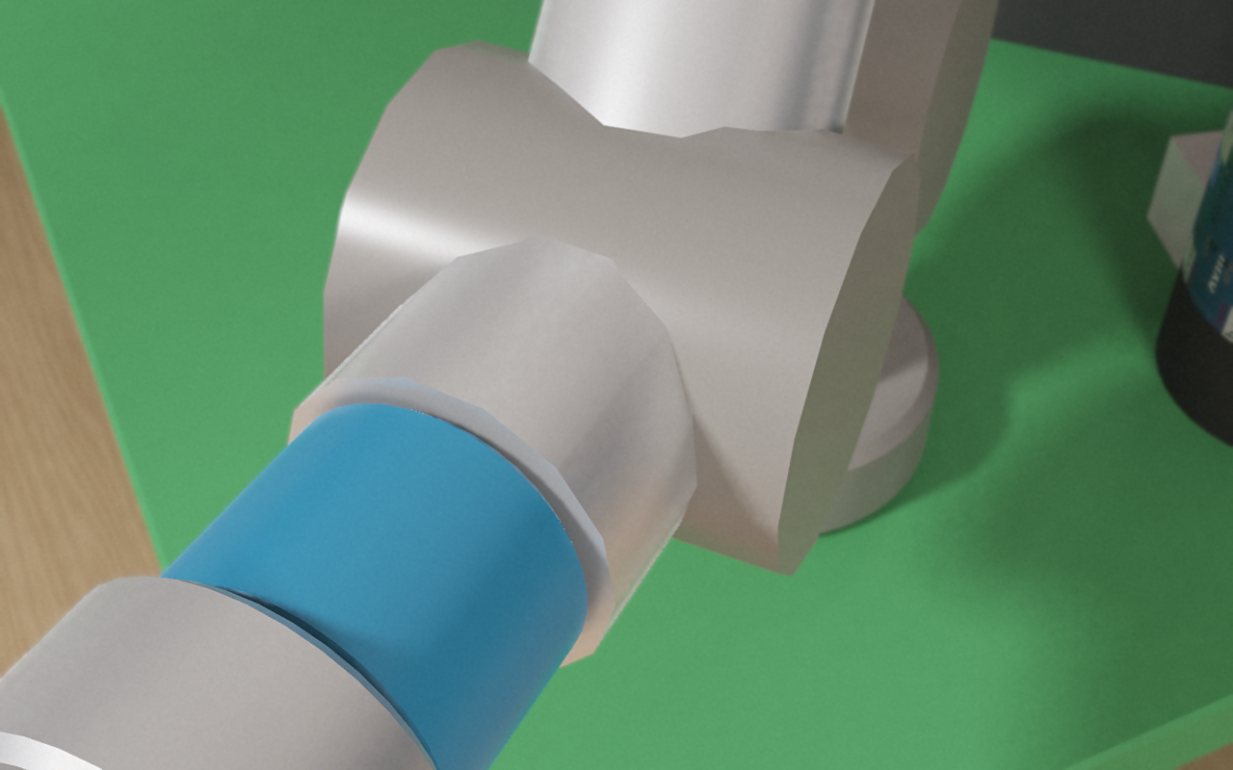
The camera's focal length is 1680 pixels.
Q: What's the depth to the spot at pixel column 822, row 534?
A: roughly 20.7 inches
Q: What's the depth to the spot at pixel column 1155, row 201?
A: roughly 24.4 inches
Q: What's the depth to the spot at pixel column 64, row 369?
A: roughly 59.7 inches
